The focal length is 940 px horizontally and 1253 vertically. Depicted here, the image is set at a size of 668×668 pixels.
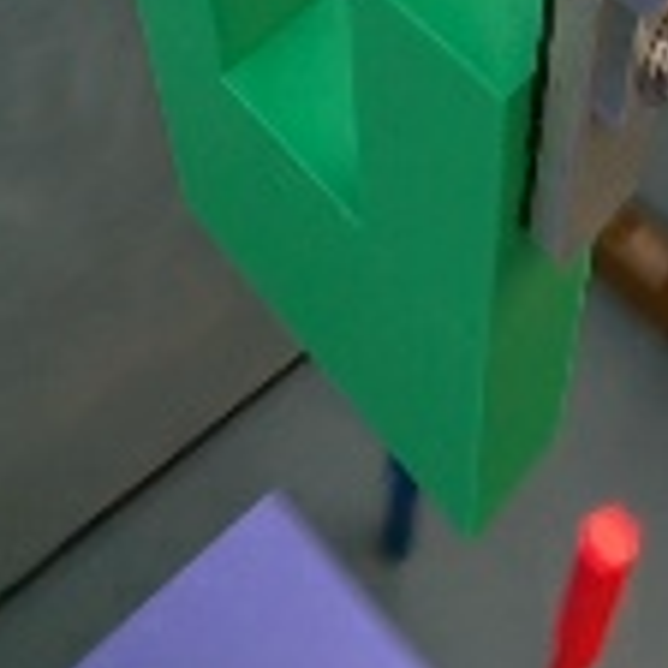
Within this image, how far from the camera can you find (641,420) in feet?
1.780

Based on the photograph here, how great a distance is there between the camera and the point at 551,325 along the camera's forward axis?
0.165 m

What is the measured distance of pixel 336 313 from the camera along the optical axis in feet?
0.619

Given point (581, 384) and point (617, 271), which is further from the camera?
point (617, 271)

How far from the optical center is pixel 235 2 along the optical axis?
0.581 feet

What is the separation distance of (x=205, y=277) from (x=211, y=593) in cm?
15.4

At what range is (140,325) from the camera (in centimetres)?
48.6

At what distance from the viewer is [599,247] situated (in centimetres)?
59.4

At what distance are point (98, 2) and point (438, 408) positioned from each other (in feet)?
1.181

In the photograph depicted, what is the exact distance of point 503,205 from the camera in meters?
0.130

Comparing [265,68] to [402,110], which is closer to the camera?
[402,110]

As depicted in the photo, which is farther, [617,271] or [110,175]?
[617,271]

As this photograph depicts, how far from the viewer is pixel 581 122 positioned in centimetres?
11.5

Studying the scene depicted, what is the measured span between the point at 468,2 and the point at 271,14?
0.070 m

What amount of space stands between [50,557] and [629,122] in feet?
1.295

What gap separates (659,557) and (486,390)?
370 millimetres

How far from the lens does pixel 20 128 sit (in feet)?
1.493

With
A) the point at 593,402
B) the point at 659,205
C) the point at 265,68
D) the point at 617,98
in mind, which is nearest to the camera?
the point at 617,98

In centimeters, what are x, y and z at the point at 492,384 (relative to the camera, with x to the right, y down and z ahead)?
(2.7, 0.6, 15.8)

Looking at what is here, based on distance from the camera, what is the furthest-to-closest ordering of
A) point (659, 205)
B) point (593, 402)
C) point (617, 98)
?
point (659, 205) > point (593, 402) > point (617, 98)

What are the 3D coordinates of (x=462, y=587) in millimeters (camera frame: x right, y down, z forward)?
(65, 95, 468)

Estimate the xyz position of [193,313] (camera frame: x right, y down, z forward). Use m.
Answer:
(-0.073, -0.009, 0.503)

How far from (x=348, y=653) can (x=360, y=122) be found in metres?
0.264
